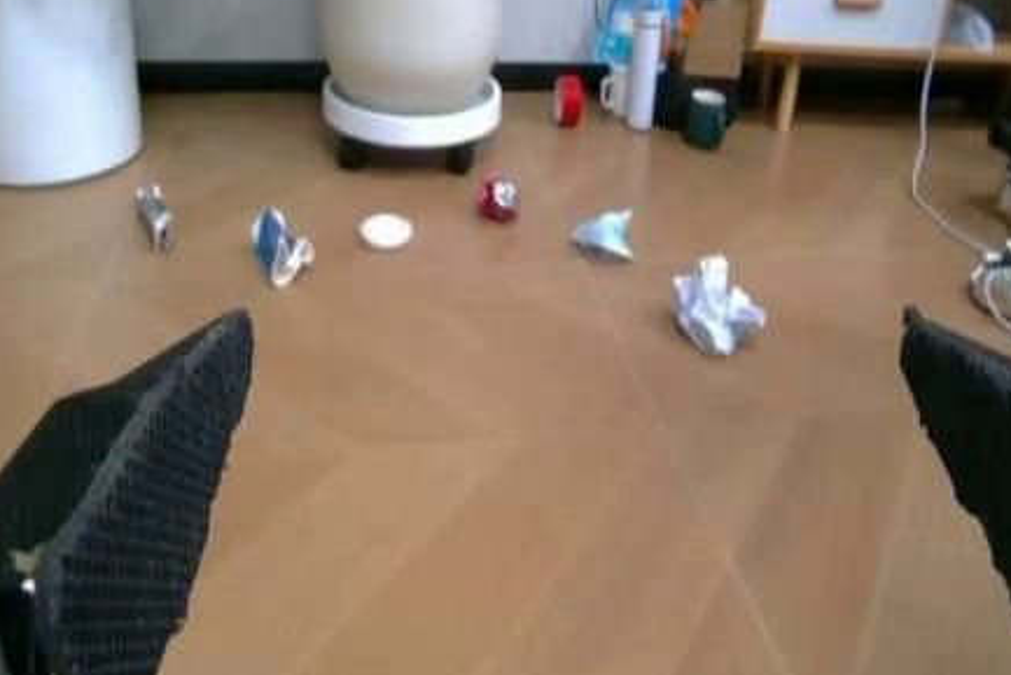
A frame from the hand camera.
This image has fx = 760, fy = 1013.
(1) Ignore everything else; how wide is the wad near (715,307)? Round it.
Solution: 11 cm
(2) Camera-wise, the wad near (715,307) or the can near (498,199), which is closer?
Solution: the wad
